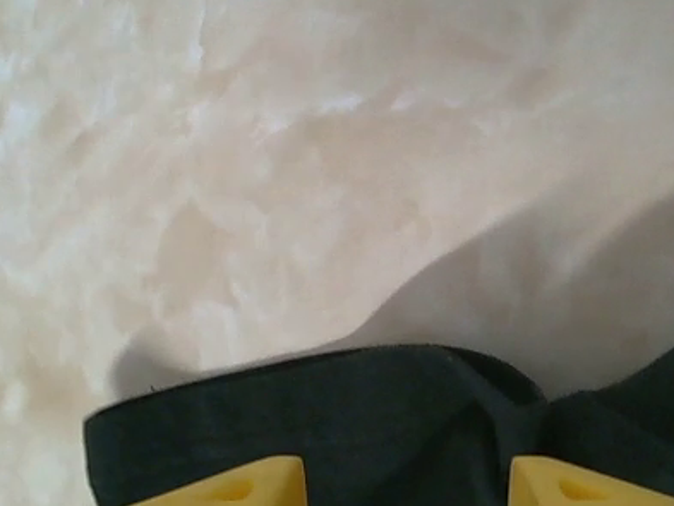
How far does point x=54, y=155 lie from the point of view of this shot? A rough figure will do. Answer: 249 mm
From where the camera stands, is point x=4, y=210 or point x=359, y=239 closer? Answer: point x=359, y=239
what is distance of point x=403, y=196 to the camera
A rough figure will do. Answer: 179 mm
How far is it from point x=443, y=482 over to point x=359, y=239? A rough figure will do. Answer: 67 mm
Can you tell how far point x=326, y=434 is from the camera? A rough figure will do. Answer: 183 mm
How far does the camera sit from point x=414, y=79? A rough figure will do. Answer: 175 mm
